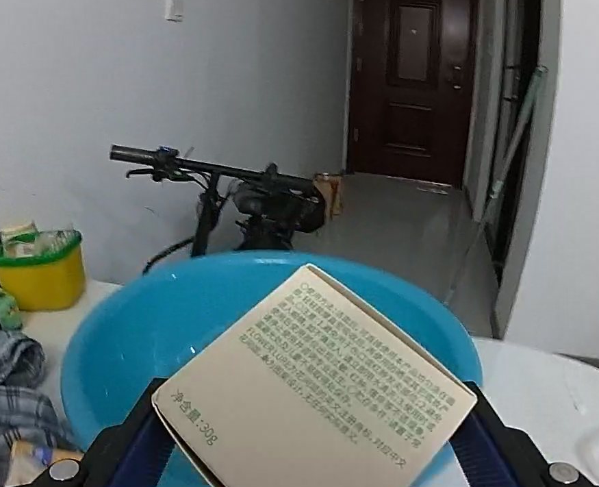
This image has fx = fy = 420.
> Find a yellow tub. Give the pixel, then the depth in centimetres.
<42, 272>, 50.1 centimetres
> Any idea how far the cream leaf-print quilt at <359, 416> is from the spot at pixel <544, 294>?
This photo doesn't show any cream leaf-print quilt.
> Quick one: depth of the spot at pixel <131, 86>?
Maybe 111.7 centimetres.
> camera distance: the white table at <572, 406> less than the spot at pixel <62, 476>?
no
